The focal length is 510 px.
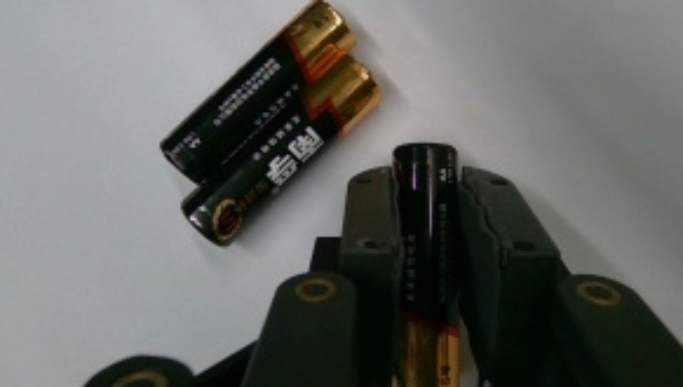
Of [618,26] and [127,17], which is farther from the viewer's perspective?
[127,17]

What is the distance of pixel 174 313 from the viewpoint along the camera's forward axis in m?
0.119

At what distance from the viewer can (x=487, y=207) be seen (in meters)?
0.079

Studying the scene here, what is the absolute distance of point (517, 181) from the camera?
0.110 metres

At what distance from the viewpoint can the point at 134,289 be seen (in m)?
0.122

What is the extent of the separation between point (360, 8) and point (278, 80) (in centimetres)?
3.2

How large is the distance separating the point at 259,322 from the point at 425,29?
7.8 centimetres

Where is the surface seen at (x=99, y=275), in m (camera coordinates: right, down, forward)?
(-0.057, 0.019, 0.125)

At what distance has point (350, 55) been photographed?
0.403 feet

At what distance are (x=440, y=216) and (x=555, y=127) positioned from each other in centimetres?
4.3

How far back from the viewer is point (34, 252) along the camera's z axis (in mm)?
129

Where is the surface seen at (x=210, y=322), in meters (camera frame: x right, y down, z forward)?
(-0.029, 0.029, 0.117)

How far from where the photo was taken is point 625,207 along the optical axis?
0.105 meters

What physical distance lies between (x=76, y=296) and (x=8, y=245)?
23mm

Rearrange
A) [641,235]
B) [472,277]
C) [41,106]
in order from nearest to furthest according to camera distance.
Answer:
[472,277]
[641,235]
[41,106]

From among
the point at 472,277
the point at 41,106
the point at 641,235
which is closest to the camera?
the point at 472,277

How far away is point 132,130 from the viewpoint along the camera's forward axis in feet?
0.427

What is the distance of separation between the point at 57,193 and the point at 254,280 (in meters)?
0.056

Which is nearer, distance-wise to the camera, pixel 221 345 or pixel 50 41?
pixel 221 345

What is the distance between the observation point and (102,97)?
0.133 m

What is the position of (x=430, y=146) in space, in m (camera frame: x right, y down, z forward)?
(0.016, -0.008, 0.089)

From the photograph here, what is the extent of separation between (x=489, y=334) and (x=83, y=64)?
12.2cm

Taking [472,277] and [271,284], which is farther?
[271,284]
